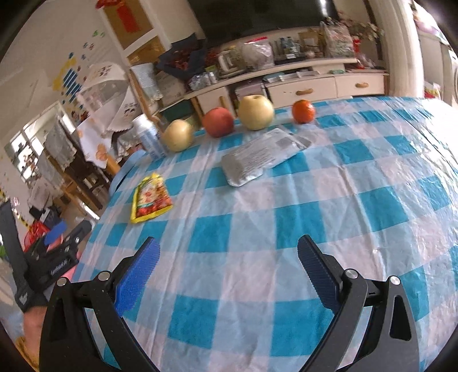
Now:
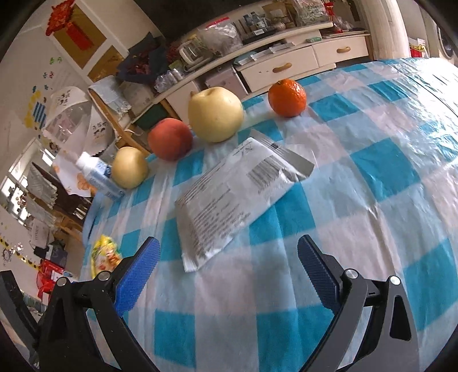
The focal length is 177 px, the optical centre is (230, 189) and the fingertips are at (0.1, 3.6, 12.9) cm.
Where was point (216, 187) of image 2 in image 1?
[257, 146]
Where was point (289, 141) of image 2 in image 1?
[300, 134]
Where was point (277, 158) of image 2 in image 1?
[292, 138]
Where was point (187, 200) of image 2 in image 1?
[235, 153]
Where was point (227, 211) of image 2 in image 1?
[263, 156]
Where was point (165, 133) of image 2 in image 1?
[216, 116]
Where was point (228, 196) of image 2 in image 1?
[265, 150]
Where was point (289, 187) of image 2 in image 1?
[297, 151]
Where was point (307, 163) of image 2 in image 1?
[307, 141]
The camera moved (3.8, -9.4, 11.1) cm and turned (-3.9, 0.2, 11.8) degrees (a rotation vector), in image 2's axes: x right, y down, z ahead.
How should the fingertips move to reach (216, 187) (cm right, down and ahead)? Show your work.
In image 1: (257, 146)
Lens distortion: small
Without the rotation = (257, 146) rotated by (3.9, -0.2, -11.8) degrees = (246, 128)
Disparity in y = 128 - 187 = -59 px
Pixels from centre = 128 - 189 = -61 px
Depth = (focal length * move down - pixels from centre * move ahead) / disparity = (177 * (-9.4) - (-61) * 11.1) / (-59) = (-1663.8 - (-677.1)) / (-59) = -986.7 / (-59) = 16.7 cm
Right of the camera = (x - centre x) * depth / focal length = (216 - 230) * 16.7 / 177 = -1.3 cm
Down from the camera = (y - centre y) * depth / focal length = (187 - 189) * 16.7 / 177 = -0.2 cm
Offset = (right, down, depth) - fingertips = (-1.3, -0.2, 16.7) - (0.1, 3.6, 12.9) = (-1.4, -3.8, 3.8) cm
Is that point where the fingertips would close? no
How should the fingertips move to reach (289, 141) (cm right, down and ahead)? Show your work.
In image 1: (300, 134)
Lens distortion: too large to triangulate
Depth ~ 18.7 cm
Right of the camera ~ 6.7 cm
Down from the camera ~ -5.5 cm
Offset = (right, down, depth) - fingertips = (6.7, -5.5, 18.7) - (0.1, 3.6, 12.9) = (6.6, -9.1, 5.8) cm
Is that point where the fingertips would close? no
